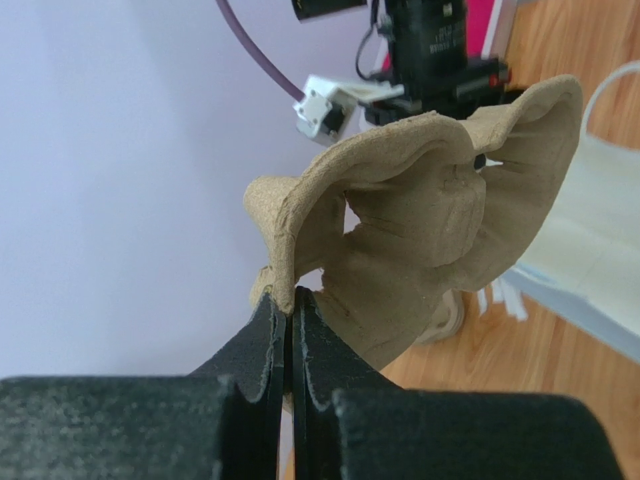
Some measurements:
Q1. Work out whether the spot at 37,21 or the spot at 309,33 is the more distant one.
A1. The spot at 309,33.

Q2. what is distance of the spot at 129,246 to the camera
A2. About 65.2 cm.

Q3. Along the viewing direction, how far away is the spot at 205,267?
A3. About 72.4 cm.

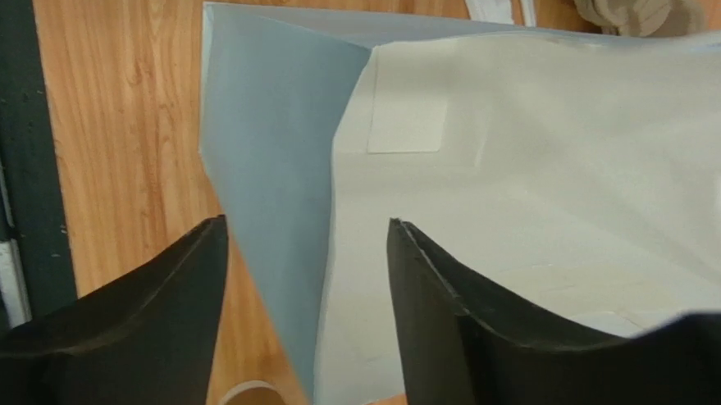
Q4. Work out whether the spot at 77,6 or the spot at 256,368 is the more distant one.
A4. The spot at 256,368.

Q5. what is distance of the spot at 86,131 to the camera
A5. About 34.6 cm.

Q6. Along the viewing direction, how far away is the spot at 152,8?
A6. About 33.4 cm.

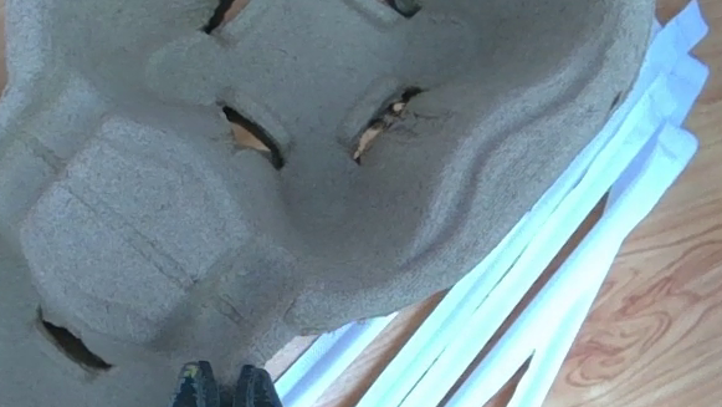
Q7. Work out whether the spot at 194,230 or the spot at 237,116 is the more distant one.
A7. The spot at 237,116.

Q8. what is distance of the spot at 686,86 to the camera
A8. About 30.1 cm.

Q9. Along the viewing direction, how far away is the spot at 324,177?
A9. About 17.8 cm.

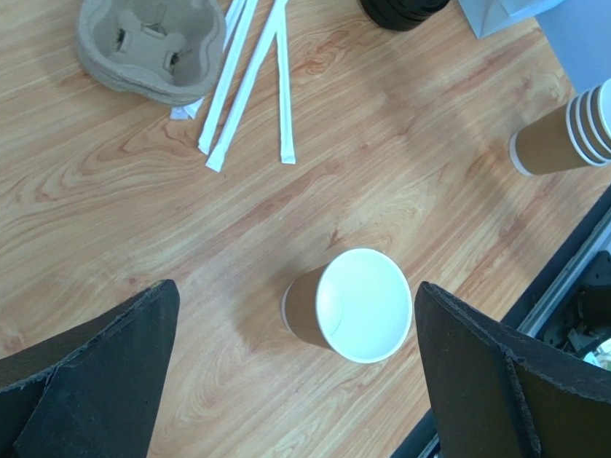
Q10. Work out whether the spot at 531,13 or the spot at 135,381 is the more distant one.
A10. The spot at 531,13.

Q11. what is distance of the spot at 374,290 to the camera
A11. About 40.6 cm.

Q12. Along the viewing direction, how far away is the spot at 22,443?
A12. About 6.5 cm.

